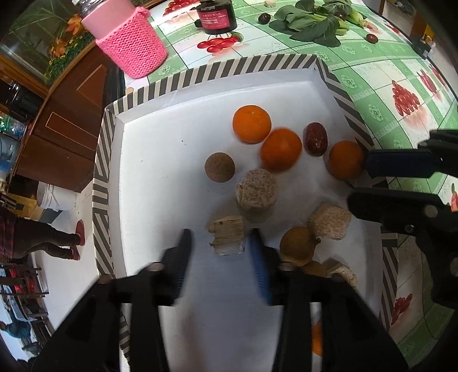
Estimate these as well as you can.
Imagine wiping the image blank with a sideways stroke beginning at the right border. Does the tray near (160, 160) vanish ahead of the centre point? no
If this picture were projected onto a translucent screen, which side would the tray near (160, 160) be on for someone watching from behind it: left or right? right
